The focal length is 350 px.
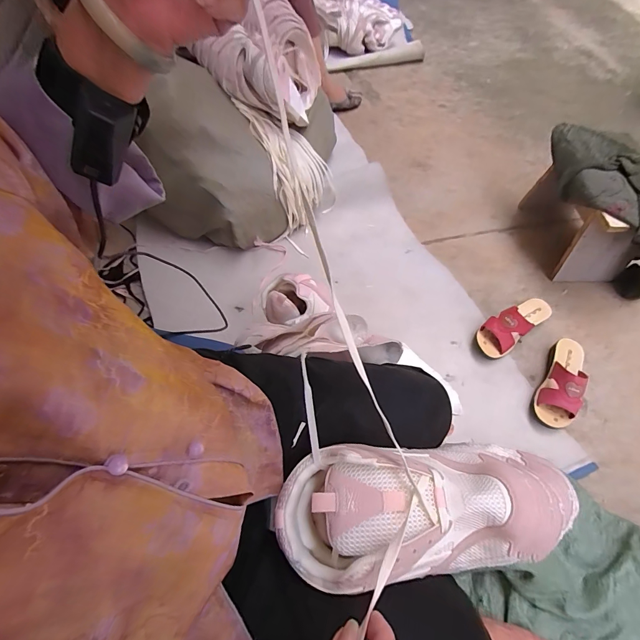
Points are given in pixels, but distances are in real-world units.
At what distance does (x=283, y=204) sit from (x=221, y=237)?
0.20 meters

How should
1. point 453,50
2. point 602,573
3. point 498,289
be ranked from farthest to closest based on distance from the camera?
point 453,50 → point 498,289 → point 602,573

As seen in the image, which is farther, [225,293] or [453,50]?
[453,50]

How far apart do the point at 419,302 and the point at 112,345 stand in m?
0.82

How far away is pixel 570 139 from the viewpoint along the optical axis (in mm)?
892

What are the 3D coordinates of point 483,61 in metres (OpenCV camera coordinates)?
(0.727, -1.150, 1.547)

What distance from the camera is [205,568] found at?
0.23 metres

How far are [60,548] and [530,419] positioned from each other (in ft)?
2.77

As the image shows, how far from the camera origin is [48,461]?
0.18 m

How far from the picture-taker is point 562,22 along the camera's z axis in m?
1.67

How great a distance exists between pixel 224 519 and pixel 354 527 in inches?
5.23

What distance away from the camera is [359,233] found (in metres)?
1.04

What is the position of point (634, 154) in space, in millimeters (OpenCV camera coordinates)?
(742, -391, 822)

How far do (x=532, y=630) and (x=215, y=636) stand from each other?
2.036ft

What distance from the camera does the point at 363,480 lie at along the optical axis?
0.33 meters

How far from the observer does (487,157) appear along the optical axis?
1.24m

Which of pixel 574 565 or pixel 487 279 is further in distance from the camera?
pixel 487 279

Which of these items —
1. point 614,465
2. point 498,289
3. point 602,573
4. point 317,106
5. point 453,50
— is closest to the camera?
point 602,573

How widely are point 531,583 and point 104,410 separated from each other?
0.72 meters

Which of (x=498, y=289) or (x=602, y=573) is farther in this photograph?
(x=498, y=289)

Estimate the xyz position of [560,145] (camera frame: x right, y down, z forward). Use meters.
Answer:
(0.625, -0.454, 0.904)

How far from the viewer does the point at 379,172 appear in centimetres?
111.8

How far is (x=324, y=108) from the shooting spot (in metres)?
1.15
